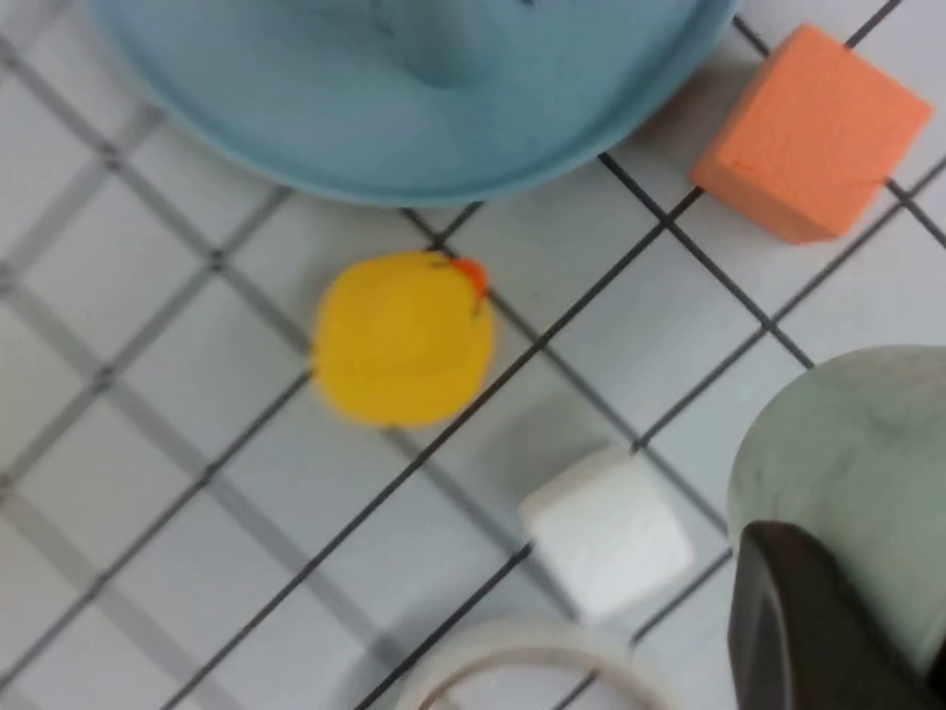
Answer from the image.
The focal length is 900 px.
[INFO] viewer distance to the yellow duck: 23.9 centimetres
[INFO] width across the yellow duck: 4.9 centimetres
